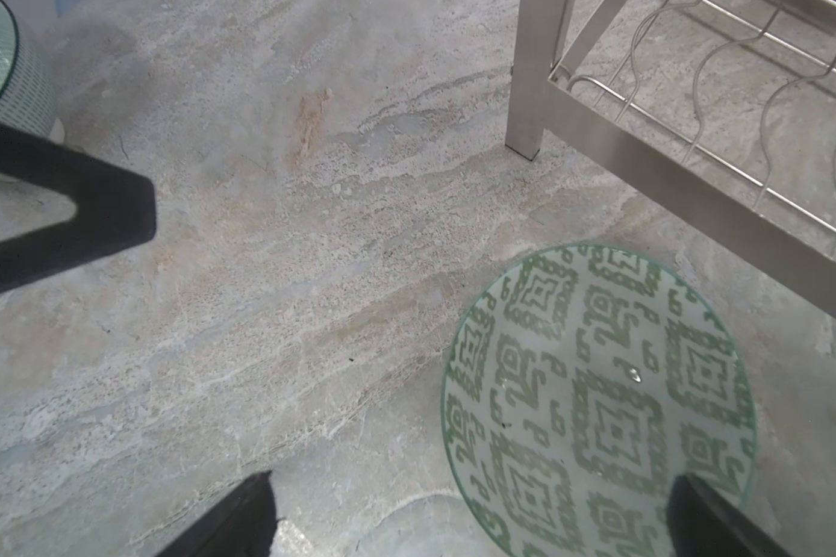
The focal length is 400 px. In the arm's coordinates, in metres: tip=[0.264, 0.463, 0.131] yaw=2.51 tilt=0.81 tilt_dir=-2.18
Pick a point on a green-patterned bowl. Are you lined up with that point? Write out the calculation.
Green-patterned bowl: at (598, 422)
Where the gripper would land, going straight down: (474, 455)
Gap right in the image ≈ 0.064 m
Gap up in the image ≈ 0.014 m
Image right, in the arm's axes = (cos(yaw), sin(yaw)) = (cos(2.51), sin(2.51)) = (-0.807, 0.590)
Image up, in the arm's axes = (-sin(yaw), cos(yaw)) = (-0.590, -0.807)
Move = gap right × image right + gap up × image up = 0.064 × (-0.807, 0.590) + 0.014 × (-0.590, -0.807) = (-0.060, 0.026) m
Target = tip + move = (0.264, 0.463) + (-0.060, 0.026) = (0.204, 0.489) m
Length of the move = √((-0.060)² + 0.026²) = 0.065 m
Lined up (within 0.02 m)? 0.065 ≥ 0.02, so no
